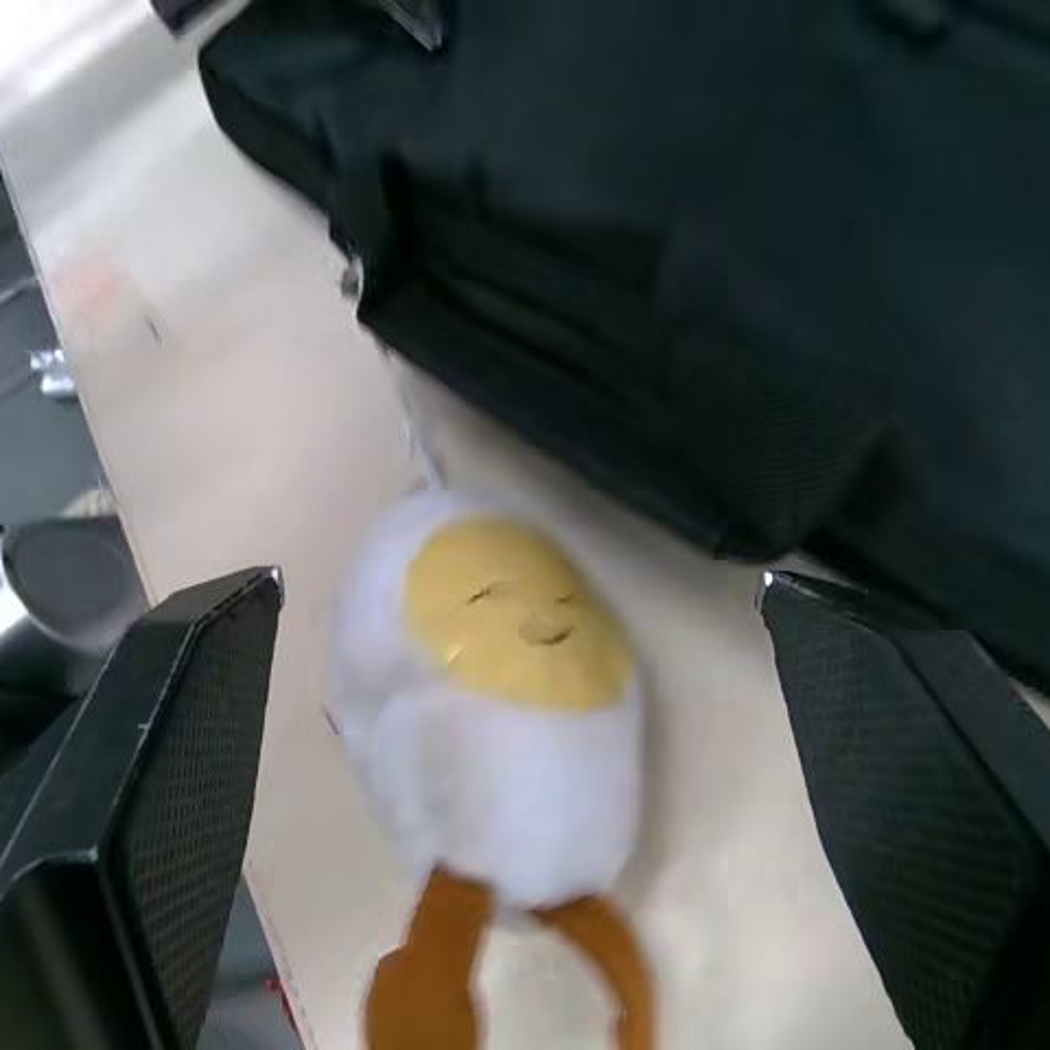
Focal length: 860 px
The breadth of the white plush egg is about 5.5 centimeters.
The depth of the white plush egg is 13.9 centimeters.
